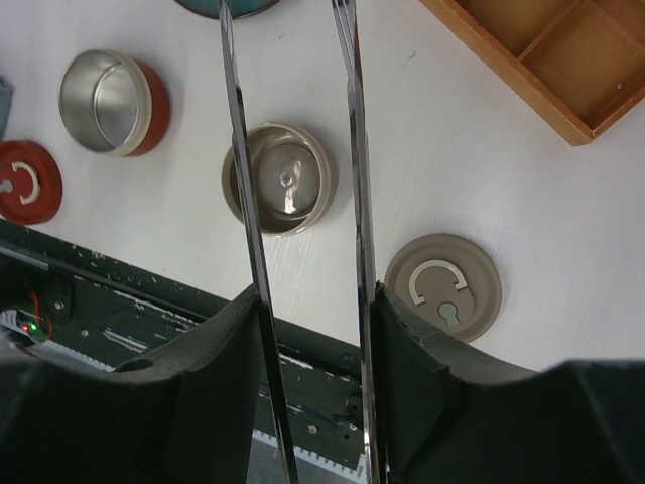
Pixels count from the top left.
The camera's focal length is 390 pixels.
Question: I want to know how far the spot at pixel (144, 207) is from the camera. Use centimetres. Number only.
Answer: 49.7

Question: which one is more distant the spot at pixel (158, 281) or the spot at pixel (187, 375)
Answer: spot at pixel (158, 281)

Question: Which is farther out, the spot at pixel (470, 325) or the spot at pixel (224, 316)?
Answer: spot at pixel (470, 325)

